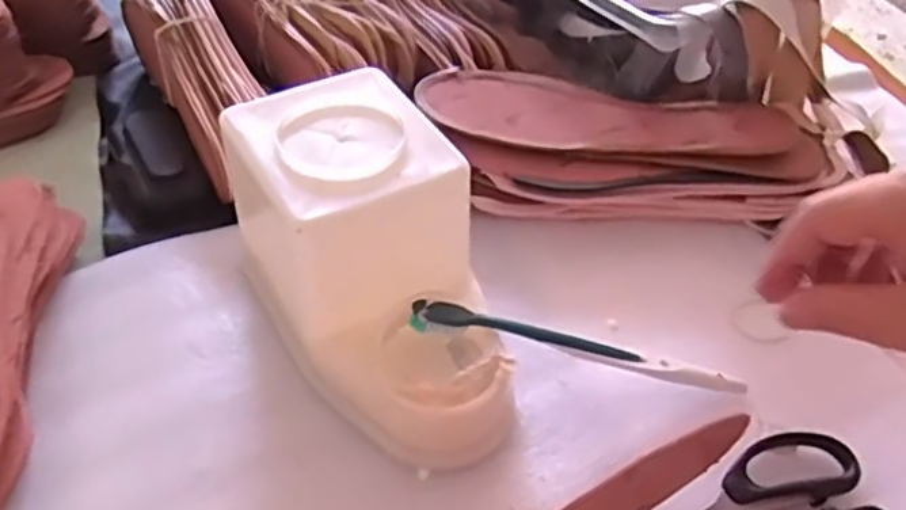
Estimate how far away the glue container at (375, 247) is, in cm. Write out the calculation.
Opposite edges: (336, 74), (424, 469)
Actual size parallel to the image plane ≈ 21.3 cm
Size in the image = sqrt((424 - 336)^2 + (469 - 74)^2) = 405 px
Focal length ≈ 800 px
Distance from the camera = focal length * actual size / size in the image = 800 * 21.3 / 405 = 42.1 cm
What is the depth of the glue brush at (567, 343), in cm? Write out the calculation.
Opposite edges: (411, 313), (745, 382)
Actual size parallel to the image plane ≈ 18.1 cm
Size in the image = sqrt((745 - 411)^2 + (382 - 313)^2) = 341 px
Distance from the camera = focal length * actual size / size in the image = 800 * 18.1 / 341 = 42.5 cm
